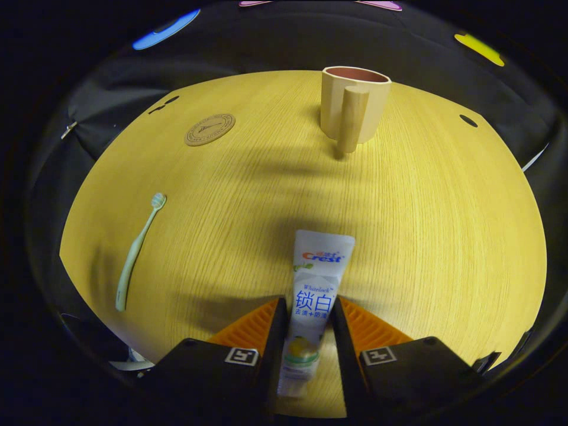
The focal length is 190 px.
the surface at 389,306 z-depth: 12.6 centimeters
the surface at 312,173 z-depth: 20.3 centimeters
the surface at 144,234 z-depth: 19.3 centimeters
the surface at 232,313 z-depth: 14.3 centimeters
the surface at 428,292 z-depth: 12.3 centimeters
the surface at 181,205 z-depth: 20.7 centimeters
